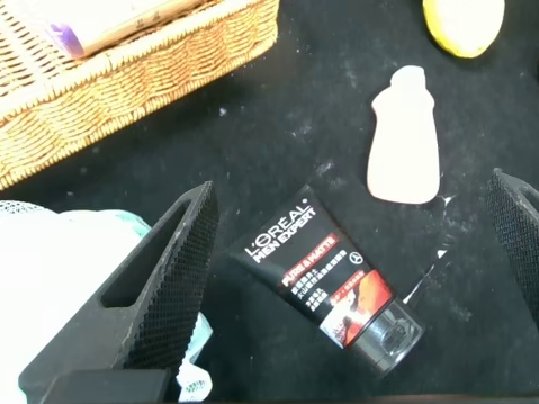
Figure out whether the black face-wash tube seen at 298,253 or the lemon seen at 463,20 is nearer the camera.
the black face-wash tube
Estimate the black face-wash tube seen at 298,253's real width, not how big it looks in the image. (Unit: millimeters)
51 millimeters
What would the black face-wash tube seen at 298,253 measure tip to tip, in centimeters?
12.1 centimeters
